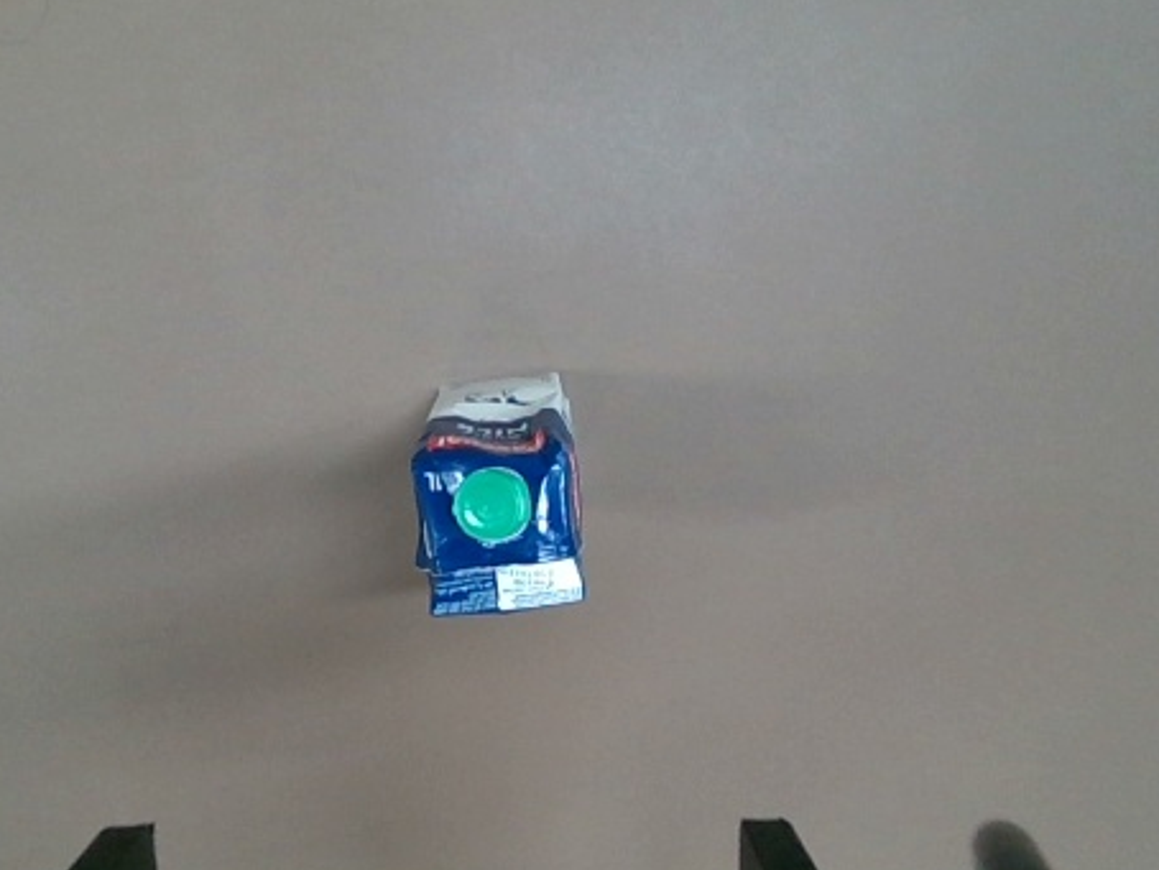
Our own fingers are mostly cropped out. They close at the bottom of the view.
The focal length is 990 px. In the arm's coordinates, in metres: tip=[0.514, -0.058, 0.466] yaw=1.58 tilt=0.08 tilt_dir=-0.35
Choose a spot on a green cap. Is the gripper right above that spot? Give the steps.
Green cap: pixel (493, 498)
Going straight down, the gripper lands at: (499, 501)
Offset right in the image ≈ -0.002 m
Offset up in the image ≈ 0.001 m
Image right, in the arm's axes = (cos(yaw), sin(yaw)) = (cos(1.58), sin(1.58)) = (-0.009, 1.000)
Image up, in the arm's axes = (-sin(yaw), cos(yaw)) = (-1.000, -0.009)
Move = offset right · image right + offset up · image up = -0.002 · (-0.009, 1.000) + 0.001 · (-1.000, -0.009) = (-0.001, -0.002) m
New position = tip + move = (0.514, -0.058) + (-0.001, -0.002) = (0.513, -0.060) m
Distance to move = √((-0.001)² + (-0.002)²) = 0.002 m
Lined up (within 0.02 m)? 0.002 < 0.02, so yes
